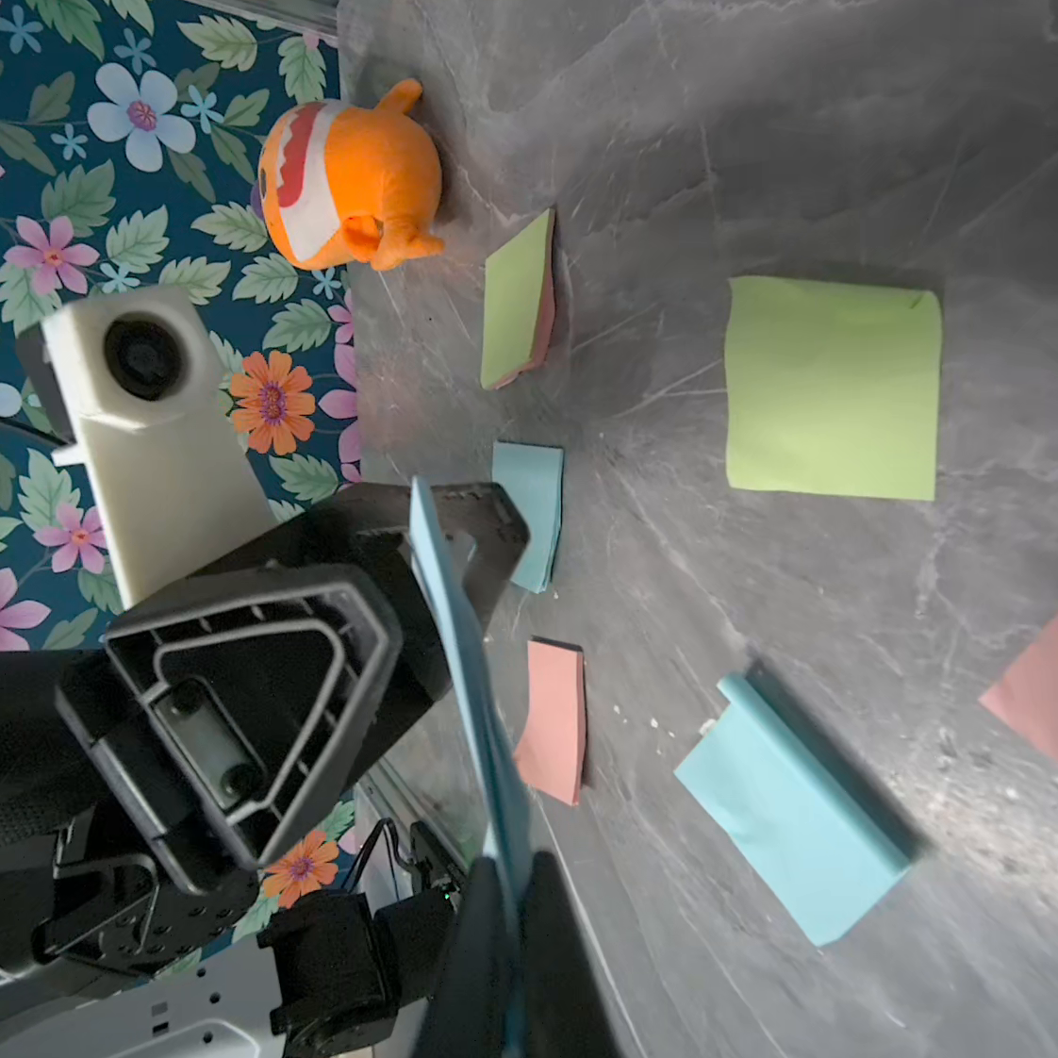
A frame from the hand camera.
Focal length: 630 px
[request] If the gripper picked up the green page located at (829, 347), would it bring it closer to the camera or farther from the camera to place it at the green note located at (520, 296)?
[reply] farther
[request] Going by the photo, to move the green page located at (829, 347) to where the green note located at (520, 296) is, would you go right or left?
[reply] left
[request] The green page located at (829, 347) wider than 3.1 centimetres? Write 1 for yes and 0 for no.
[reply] 1
